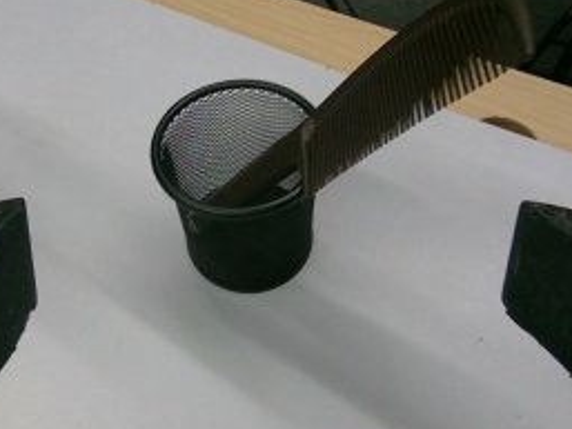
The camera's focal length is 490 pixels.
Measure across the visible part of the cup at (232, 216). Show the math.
Real size ≈ 12.4 cm
Opposite edges: (232, 81), (232, 290)
Size in pixels = 290 - 81 = 209 px
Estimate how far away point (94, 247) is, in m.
0.33
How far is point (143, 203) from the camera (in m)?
0.35
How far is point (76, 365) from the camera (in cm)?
28.3
